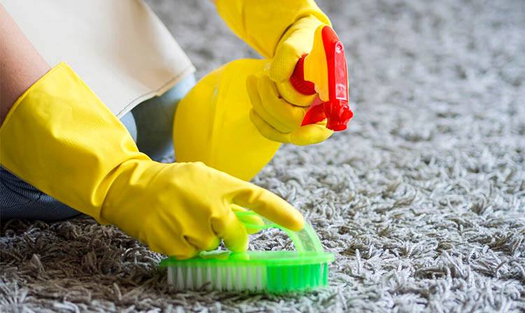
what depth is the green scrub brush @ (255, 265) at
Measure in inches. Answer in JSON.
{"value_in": 36.5}

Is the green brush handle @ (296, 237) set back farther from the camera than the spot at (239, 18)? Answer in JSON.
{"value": false}

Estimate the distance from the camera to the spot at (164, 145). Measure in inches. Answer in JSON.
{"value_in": 48.7}

